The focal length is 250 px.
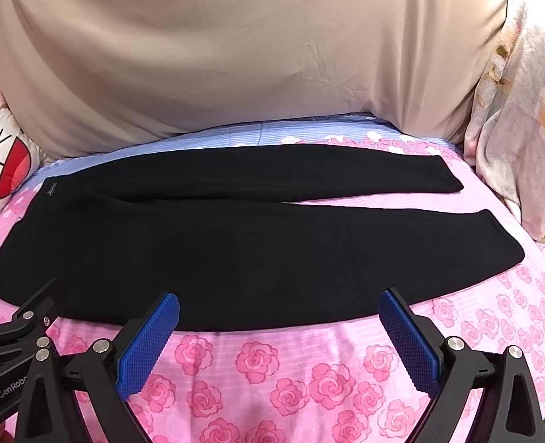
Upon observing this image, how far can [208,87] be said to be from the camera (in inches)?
17.51

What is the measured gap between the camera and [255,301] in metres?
0.250

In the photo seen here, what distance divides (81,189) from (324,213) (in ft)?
1.456

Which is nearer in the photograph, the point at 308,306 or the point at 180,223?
the point at 308,306

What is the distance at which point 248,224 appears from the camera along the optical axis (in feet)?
1.071

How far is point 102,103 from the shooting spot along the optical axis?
0.429 m

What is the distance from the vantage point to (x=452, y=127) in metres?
0.535

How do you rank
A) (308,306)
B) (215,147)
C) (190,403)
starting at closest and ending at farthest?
(190,403), (308,306), (215,147)

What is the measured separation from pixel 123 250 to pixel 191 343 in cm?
15.9

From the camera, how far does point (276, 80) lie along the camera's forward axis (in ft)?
1.487

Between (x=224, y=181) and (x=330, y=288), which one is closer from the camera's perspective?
(x=330, y=288)

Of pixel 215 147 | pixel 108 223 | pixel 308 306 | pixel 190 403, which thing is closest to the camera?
pixel 190 403

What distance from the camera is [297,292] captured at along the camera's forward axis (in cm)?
25.8

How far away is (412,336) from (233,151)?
1.442ft

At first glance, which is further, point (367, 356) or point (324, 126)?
point (324, 126)

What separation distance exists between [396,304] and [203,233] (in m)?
0.265

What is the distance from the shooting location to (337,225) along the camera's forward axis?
32.5 centimetres

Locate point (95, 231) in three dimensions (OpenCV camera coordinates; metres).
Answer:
(-0.273, 0.013, 0.308)

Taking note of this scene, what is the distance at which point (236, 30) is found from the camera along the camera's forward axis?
355mm

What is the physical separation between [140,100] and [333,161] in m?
0.436

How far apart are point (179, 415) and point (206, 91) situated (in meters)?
0.536

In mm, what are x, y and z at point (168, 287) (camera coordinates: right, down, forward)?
(-119, 74, 255)

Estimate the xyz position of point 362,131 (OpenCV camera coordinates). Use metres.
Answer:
(0.228, -0.231, 0.567)
